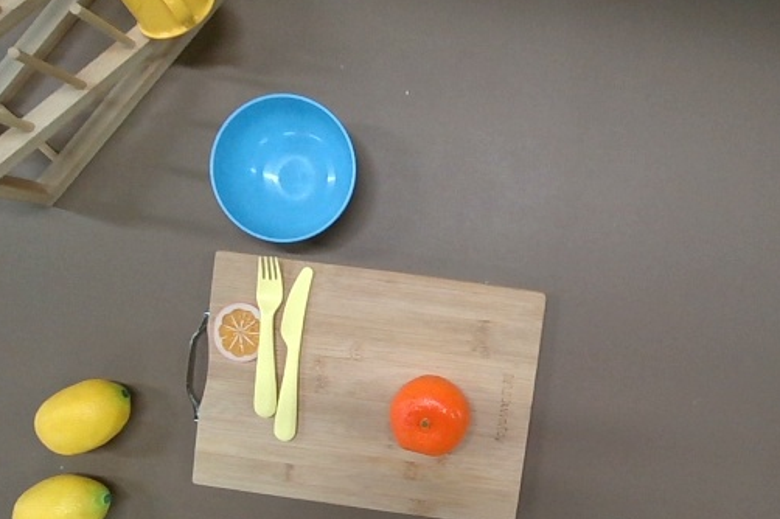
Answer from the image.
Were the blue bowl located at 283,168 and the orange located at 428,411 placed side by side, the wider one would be the blue bowl.
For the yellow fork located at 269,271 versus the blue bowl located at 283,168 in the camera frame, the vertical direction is down.
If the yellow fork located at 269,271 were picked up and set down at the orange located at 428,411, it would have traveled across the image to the right.
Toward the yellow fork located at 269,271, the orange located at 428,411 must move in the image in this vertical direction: up.
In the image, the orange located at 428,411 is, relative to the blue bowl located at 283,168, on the right.
